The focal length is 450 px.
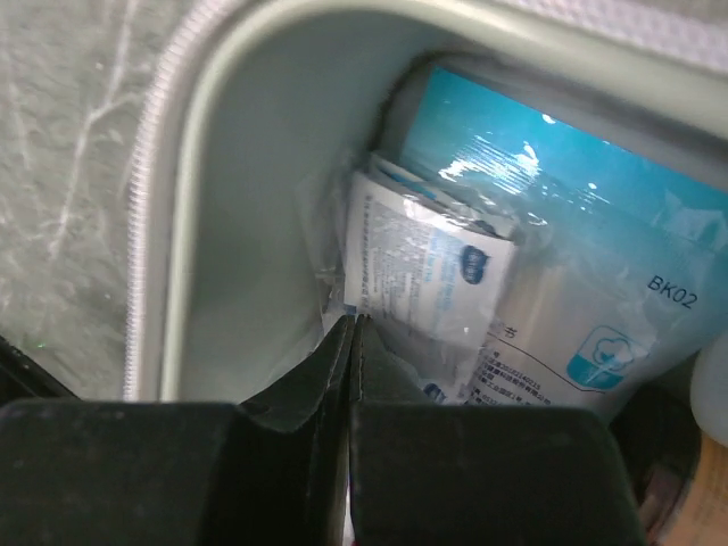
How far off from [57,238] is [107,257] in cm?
4.3

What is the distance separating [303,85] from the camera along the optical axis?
0.289 feet

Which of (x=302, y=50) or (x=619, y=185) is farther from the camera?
(x=619, y=185)

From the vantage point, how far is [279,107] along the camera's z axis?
8.7cm

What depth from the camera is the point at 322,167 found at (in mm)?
116

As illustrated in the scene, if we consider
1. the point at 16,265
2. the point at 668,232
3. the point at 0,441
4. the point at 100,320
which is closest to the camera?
the point at 0,441

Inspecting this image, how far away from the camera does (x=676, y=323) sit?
10.5 cm

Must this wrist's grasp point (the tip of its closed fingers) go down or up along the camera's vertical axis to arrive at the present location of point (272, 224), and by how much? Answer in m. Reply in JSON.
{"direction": "up", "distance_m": 0.030}

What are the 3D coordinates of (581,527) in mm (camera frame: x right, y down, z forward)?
(13, 16, 28)

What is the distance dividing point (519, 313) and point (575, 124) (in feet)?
0.163

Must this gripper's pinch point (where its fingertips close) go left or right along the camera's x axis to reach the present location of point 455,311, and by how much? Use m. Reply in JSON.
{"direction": "right", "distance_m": 0.028}

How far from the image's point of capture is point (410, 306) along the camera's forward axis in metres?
0.127

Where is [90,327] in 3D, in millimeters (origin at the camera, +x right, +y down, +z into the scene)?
(-177, 35, 277)

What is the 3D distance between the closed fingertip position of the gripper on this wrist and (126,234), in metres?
0.146

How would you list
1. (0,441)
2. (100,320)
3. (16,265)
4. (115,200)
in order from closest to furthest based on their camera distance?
(0,441) → (115,200) → (100,320) → (16,265)

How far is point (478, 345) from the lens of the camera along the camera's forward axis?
0.404 feet

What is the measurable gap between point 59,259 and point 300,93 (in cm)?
24.6

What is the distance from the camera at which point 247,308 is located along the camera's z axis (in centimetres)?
11.9

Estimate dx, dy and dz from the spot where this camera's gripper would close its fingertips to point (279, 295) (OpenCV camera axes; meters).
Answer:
(-0.022, -0.011, -0.019)

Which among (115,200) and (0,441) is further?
(115,200)

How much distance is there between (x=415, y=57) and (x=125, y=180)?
16.1 cm

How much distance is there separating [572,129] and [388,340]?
0.076m

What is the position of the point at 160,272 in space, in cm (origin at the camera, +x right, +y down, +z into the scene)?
(-4.2, 0.0, 8.9)

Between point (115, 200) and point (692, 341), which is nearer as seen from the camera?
point (692, 341)

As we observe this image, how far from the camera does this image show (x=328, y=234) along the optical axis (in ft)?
0.438

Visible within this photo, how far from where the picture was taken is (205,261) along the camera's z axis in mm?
95
